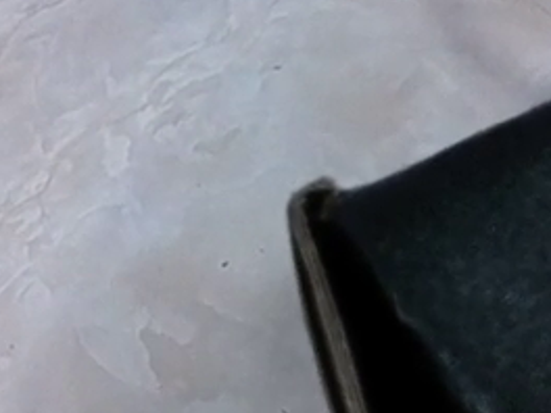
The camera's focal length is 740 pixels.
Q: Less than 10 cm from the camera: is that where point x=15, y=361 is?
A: no
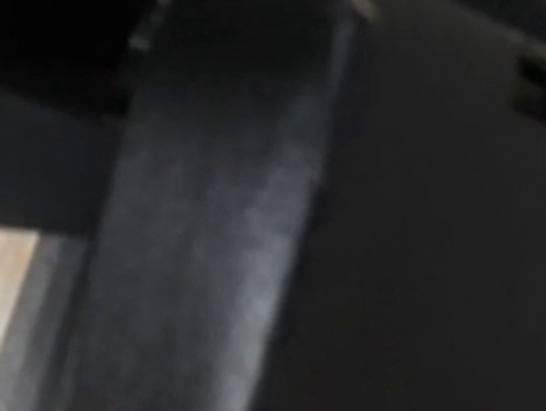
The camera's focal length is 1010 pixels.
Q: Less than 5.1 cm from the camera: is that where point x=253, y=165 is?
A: no
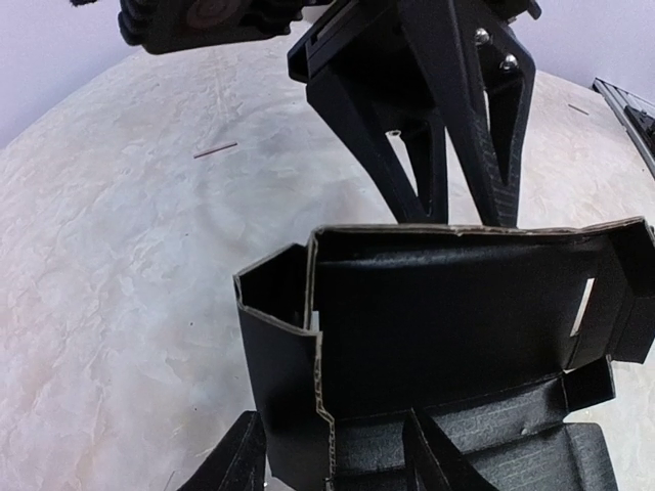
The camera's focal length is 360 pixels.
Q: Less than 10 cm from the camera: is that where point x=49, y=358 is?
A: no
